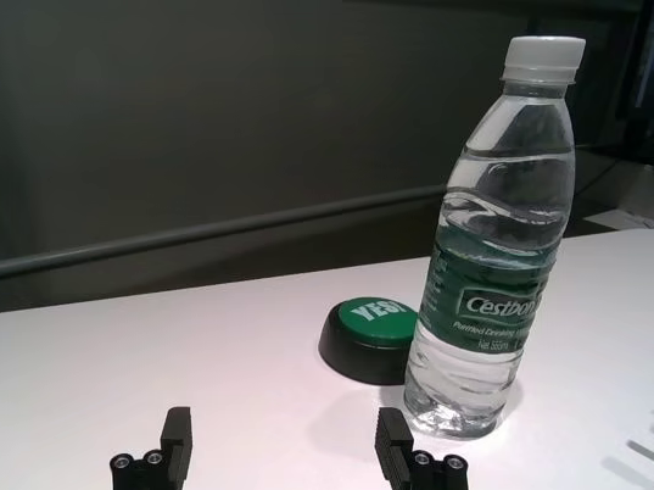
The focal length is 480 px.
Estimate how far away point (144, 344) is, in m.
0.424
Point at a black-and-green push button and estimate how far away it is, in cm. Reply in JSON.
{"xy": [368, 329], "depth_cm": 37.7}
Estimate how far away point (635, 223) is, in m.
0.997
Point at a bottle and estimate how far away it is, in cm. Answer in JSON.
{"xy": [509, 195], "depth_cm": 22.9}
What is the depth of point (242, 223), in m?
1.001
